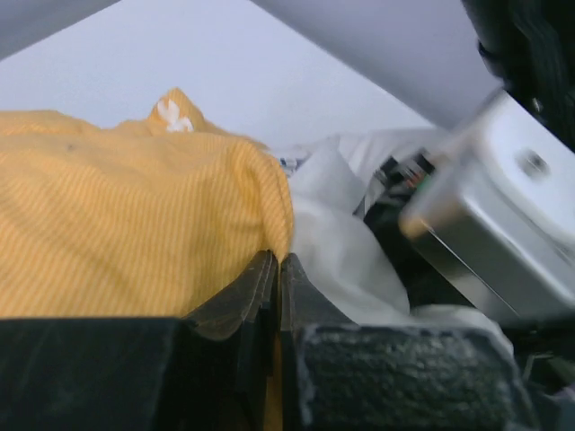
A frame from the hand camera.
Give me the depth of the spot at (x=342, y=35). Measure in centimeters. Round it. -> 62 centimeters.
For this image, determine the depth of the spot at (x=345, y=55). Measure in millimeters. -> 627 millimeters.
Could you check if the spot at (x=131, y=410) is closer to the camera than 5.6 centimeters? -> Yes.
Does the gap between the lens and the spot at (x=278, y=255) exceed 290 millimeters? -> No.
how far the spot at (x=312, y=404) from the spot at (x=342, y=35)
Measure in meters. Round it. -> 0.69 meters.
